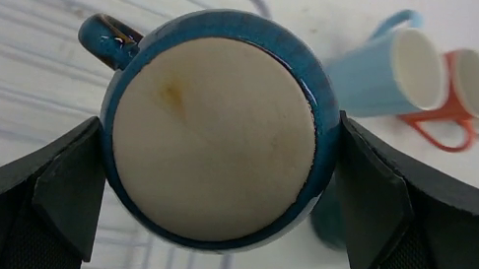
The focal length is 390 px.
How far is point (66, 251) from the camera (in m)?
0.107
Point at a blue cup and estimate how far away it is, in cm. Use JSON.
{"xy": [396, 74], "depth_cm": 34.5}
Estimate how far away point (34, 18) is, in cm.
30.7
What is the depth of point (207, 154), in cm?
11.7
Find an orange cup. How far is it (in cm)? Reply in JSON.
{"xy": [473, 94], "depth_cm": 45.3}
